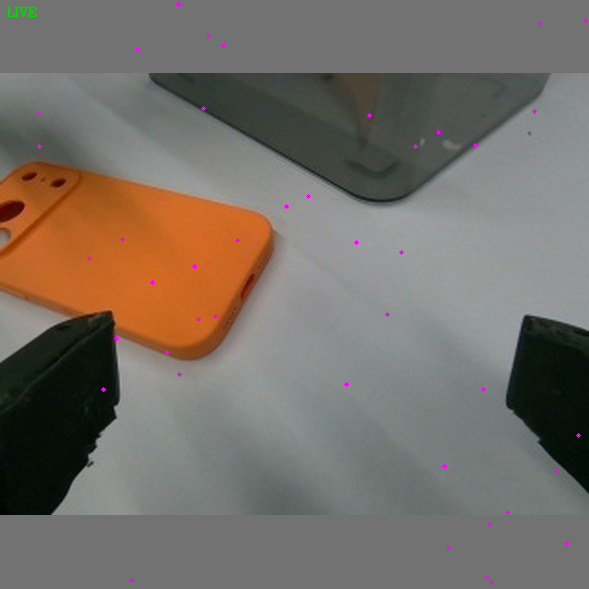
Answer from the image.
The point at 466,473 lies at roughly 12.4 cm from the camera.
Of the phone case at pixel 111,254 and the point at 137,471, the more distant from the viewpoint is the phone case at pixel 111,254.
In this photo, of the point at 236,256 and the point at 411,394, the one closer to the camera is the point at 411,394.
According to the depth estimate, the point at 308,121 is 24.2 cm from the camera.
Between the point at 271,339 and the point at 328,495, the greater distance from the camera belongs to the point at 271,339.
